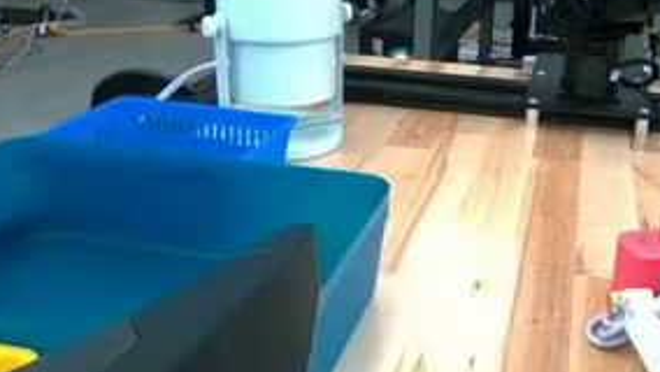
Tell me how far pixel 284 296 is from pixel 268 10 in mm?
529

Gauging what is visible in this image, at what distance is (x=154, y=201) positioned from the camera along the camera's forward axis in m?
0.501

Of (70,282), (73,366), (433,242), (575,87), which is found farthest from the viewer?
(575,87)

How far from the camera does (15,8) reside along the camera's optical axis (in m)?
4.847

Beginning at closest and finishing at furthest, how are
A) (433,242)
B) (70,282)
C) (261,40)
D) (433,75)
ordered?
(70,282), (433,242), (261,40), (433,75)

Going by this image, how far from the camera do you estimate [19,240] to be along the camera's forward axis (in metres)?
0.520

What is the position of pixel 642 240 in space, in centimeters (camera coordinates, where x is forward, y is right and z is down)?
(42.3, 18.3, 3.3)

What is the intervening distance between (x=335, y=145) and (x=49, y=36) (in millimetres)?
4109

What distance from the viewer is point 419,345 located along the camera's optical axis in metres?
0.409

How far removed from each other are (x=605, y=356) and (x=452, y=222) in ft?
0.568

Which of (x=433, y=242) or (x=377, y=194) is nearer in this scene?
(x=377, y=194)

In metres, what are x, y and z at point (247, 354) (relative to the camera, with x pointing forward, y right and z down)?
(0.083, -0.008, 0.017)

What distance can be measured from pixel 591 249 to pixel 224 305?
17.93 inches

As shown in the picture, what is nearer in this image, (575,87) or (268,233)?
(268,233)

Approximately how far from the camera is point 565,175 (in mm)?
608

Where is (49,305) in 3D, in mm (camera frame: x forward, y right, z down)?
(453, -151, 65)

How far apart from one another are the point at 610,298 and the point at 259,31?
33.9 centimetres

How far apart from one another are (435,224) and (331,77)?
0.179 metres

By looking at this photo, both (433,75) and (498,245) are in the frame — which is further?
(433,75)

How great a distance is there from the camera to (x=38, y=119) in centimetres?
322.3

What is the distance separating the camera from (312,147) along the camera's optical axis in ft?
2.160

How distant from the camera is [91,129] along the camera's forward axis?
1.925ft

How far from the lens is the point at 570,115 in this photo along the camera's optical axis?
721mm
